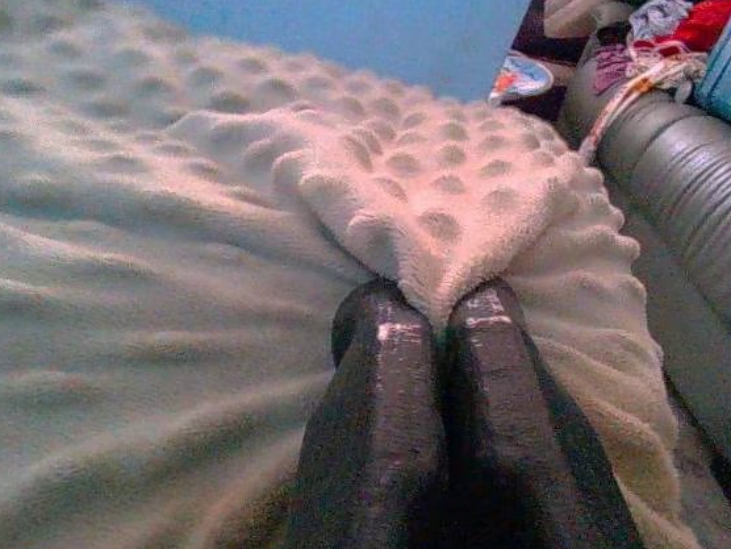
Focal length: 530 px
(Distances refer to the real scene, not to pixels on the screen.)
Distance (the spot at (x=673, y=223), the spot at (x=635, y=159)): 21 cm.
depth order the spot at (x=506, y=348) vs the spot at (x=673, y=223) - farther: The spot at (x=673, y=223).
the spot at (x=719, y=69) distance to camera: 97 cm.
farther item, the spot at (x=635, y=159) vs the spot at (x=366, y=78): The spot at (x=635, y=159).
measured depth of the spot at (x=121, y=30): 18 cm.
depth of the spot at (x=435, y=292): 8 cm.
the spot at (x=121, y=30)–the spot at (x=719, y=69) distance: 113 cm.
